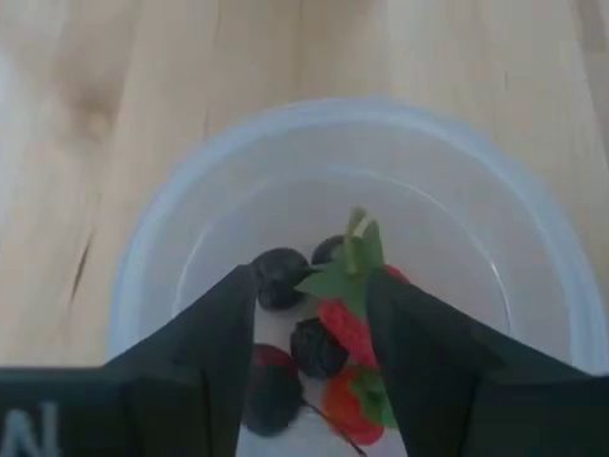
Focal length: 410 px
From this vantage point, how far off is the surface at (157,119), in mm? 203
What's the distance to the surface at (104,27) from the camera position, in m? 0.225
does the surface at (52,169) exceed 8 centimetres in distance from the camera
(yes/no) yes
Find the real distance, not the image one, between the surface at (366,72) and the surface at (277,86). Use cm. 4.5
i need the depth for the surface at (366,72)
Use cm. 21.0
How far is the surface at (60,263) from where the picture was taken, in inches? 7.0
